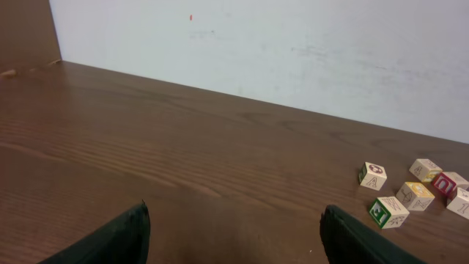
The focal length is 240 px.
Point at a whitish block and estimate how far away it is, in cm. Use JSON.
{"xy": [426, 169], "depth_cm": 41.3}
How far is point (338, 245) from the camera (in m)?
0.08
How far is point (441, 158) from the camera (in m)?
0.51
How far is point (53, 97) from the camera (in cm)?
47.4
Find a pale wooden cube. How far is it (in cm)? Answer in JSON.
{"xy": [414, 195], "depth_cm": 34.6}
